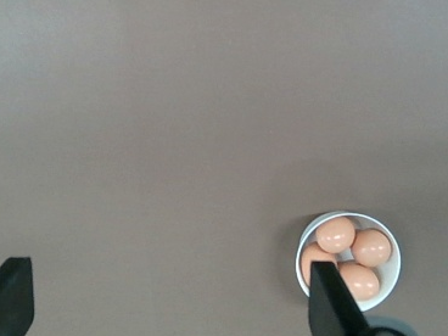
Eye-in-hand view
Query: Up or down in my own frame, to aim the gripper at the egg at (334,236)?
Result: down
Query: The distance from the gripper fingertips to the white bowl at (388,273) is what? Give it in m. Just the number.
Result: 0.442
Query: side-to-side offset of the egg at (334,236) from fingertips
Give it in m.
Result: right: 0.155
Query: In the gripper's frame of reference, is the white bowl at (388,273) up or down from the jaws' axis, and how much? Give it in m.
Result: down: 0.176
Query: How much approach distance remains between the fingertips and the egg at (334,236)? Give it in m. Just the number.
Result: 0.339
